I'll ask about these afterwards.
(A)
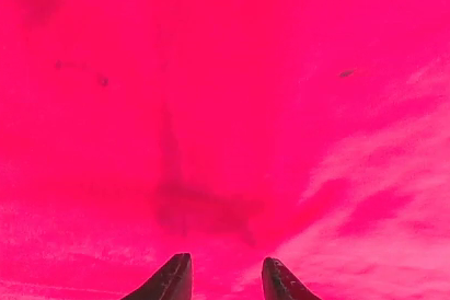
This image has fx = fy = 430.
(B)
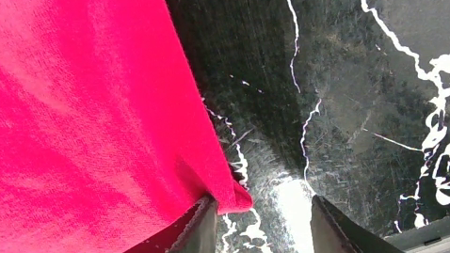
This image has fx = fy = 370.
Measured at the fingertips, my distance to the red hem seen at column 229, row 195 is 1.3 cm.
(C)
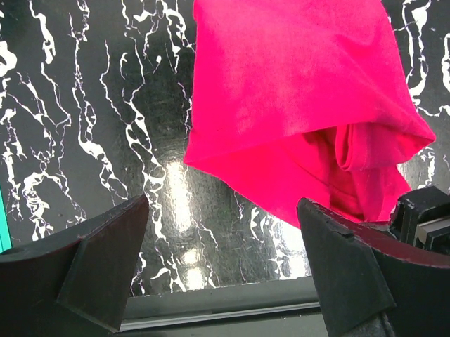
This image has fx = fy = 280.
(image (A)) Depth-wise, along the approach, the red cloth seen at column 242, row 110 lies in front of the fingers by 4.4 cm.
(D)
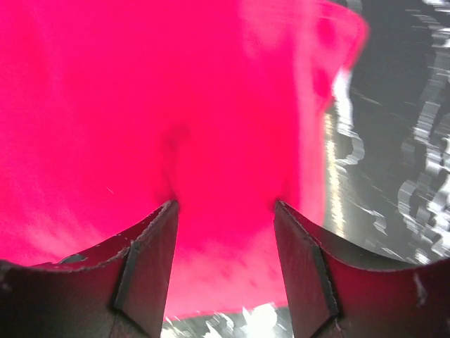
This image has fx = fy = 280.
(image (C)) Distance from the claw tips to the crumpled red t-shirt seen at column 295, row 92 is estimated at 10.9 cm.
